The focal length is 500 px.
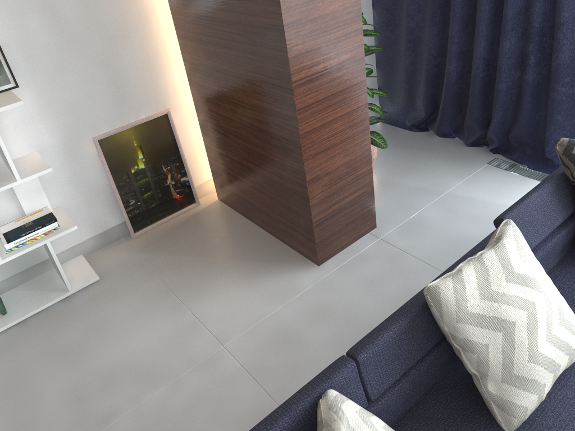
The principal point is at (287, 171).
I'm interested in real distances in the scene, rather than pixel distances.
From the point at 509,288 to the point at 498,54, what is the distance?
215 centimetres

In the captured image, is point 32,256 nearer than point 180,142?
Yes

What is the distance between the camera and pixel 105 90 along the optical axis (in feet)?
9.28

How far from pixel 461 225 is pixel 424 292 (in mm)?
1442

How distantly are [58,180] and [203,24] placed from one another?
122 cm

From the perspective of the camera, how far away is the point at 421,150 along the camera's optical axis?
360cm

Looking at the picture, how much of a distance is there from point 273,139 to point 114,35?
1.11 metres

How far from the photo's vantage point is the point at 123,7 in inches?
108

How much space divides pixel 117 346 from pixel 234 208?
1.16 meters

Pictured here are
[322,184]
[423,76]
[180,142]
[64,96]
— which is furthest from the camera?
[423,76]

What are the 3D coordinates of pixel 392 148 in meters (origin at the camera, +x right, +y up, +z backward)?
(0.78, 0.17, -3.69)

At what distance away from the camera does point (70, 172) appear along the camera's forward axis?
285cm

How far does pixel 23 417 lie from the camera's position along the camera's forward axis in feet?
6.89

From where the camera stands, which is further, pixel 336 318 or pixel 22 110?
pixel 22 110

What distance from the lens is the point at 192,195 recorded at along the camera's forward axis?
11.0 feet

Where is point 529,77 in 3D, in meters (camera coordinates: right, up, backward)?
(1.48, 0.57, -3.03)

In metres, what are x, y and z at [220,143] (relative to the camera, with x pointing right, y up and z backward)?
(-0.40, 0.17, -3.00)

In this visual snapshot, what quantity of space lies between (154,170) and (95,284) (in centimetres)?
77

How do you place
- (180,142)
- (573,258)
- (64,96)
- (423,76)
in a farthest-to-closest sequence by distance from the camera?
(423,76) > (180,142) > (64,96) > (573,258)

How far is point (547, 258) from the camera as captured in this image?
1931 mm

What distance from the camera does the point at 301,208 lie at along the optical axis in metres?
2.55

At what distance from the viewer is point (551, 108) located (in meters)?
2.99

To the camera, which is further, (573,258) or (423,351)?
(573,258)
